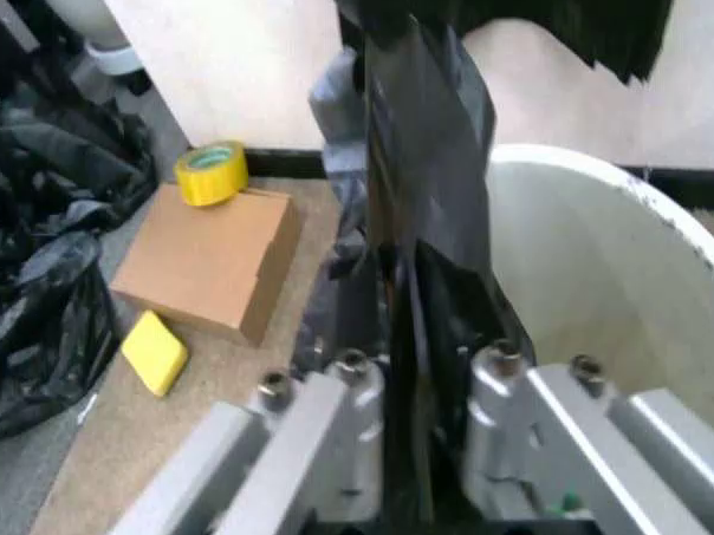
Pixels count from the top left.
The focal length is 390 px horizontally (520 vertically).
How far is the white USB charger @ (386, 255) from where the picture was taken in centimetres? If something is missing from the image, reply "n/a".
n/a
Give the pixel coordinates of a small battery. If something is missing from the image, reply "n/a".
n/a
Do you have the trash bin in sight? (yes/no)
yes
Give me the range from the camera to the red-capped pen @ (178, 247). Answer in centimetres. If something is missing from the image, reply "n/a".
n/a
